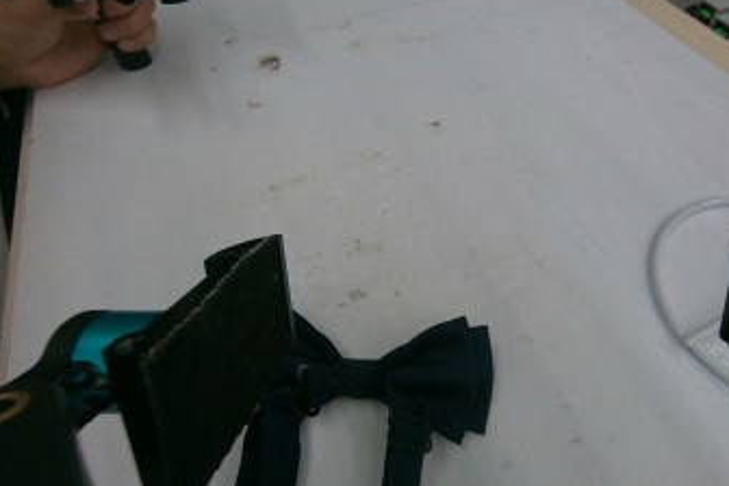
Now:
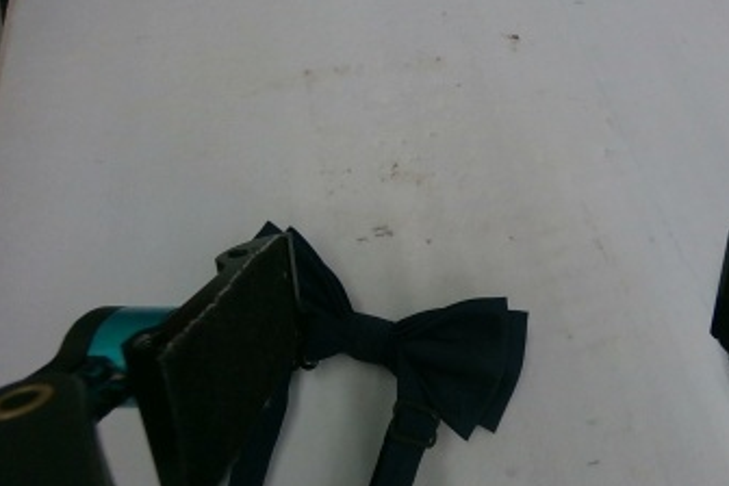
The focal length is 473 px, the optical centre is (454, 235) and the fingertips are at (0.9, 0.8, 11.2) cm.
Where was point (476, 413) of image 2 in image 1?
[463, 418]
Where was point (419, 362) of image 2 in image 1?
[404, 386]
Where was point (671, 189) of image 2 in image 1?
[589, 208]
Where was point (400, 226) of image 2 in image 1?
[371, 287]
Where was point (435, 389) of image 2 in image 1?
[422, 405]
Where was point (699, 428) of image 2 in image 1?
[658, 390]
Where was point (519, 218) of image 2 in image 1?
[468, 258]
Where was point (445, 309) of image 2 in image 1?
[417, 338]
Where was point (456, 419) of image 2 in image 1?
[447, 427]
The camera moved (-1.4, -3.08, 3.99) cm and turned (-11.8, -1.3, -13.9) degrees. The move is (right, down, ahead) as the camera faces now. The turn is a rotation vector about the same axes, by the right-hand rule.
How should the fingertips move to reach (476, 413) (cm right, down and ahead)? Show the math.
Match in image 1: (463, 418)
Lens distortion: small
Corrected for the turn = (463, 418) rotated by (11.8, 1.3, 13.9) degrees = (442, 312)
Parallax in y = 312 - 413 = -101 px
Pixels from centre = 312 - 235 = 77 px
Depth = (focal length · move down - pixels from centre · move ahead) / parallax = (473 · (-3.08) - 77 · 3.99) / (-101) = (-1456.84 - 307.23) / (-101) = -1764.07 / (-101) = 17.5 cm
Right of the camera = (x - centre x) · depth / focal length = (476 - 454) · 17.5 / 473 = 0.8 cm
Down from the camera = (y - centre y) · depth / focal length = (413 - 235) · 17.5 / 473 = 6.6 cm
Offset = (right, down, depth) - fingertips = (0.8, 6.6, 17.5) - (0.9, 0.8, 11.2) = (-0.1, 5.8, 6.3) cm
Between the fingers? no
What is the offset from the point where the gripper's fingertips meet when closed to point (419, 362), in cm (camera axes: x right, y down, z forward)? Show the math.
Match in image 1: (404, 386)
Lens distortion: small
Corrected for the turn = (404, 386) rotated by (11.8, 1.3, 13.9) degrees = (395, 270)
Parallax in y = 270 - 362 = -92 px
Pixels from centre = 270 - 235 = 35 px
Depth = (focal length · move down - pixels from centre · move ahead) / parallax = (473 · (-3.08) - 35 · 3.99) / (-92) = (-1456.84 - 139.65) / (-92) = -1596.49 / (-92) = 17.4 cm
Right of the camera = (x - centre x) · depth / focal length = (419 - 454) · 17.4 / 473 = -1.3 cm
Down from the camera = (y - centre y) · depth / focal length = (362 - 235) · 17.4 / 473 = 4.7 cm
Offset = (right, down, depth) - fingertips = (-1.3, 4.7, 17.4) - (0.9, 0.8, 11.2) = (-2.2, 3.9, 6.2) cm
Between the fingers? no
